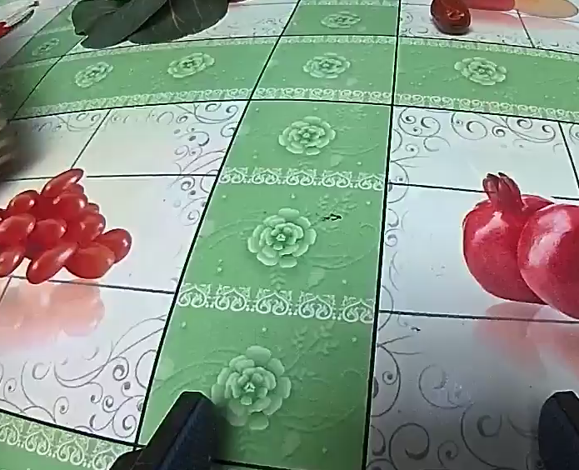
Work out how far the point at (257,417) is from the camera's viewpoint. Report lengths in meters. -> 0.122
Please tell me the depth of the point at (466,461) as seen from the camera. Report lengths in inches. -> 4.2
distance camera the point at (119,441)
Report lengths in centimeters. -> 12.2
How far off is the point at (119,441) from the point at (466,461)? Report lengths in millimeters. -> 88
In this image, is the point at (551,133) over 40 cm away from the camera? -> no
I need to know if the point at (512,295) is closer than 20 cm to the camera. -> yes
